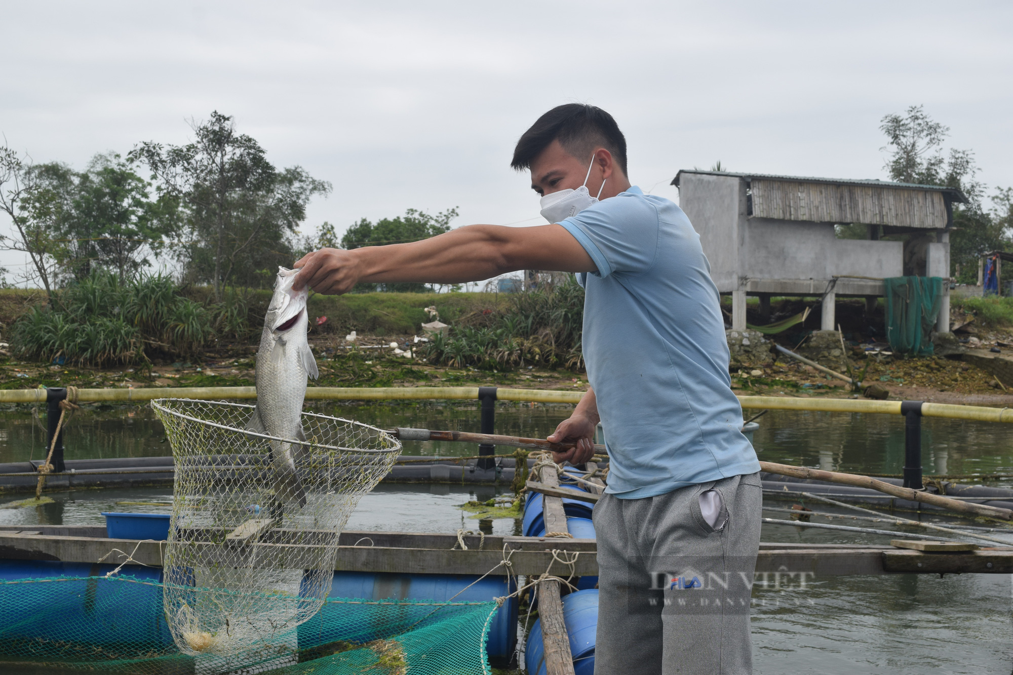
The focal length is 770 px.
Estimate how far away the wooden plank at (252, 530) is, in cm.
318.4
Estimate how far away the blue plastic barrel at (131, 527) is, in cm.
402.0
